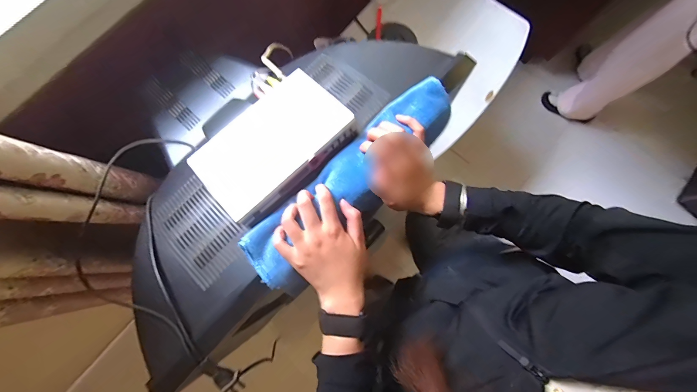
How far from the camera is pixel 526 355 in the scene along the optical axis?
0.776 ft

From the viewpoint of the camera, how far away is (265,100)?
44.1 centimetres

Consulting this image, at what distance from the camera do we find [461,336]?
292 millimetres

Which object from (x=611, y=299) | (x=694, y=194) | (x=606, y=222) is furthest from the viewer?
(x=694, y=194)

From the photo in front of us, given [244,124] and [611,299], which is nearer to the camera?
[611,299]

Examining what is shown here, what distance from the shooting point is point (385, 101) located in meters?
0.440

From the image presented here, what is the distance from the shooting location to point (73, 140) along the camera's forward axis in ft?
2.474

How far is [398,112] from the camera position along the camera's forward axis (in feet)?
1.349

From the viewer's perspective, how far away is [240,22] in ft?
2.842

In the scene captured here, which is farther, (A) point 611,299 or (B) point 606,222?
(B) point 606,222

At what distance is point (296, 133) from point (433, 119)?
0.189 metres

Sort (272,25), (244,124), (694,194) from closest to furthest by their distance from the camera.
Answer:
(244,124) < (272,25) < (694,194)

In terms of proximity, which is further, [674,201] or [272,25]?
[674,201]

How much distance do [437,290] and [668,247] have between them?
0.773 feet

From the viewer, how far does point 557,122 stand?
1.432m

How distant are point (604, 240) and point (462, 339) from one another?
0.197 m

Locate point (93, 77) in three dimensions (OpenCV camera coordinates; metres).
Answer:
(-0.618, -0.288, 0.744)

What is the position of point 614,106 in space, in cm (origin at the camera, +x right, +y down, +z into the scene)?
(111.0, -37.2, 128.0)

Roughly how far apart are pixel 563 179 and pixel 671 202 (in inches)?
16.83

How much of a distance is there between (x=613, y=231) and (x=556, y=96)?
1.399 metres

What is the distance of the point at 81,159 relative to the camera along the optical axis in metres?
0.472

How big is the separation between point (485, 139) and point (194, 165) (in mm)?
1349

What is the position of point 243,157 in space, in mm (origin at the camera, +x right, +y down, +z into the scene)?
(-141, -51, 413)
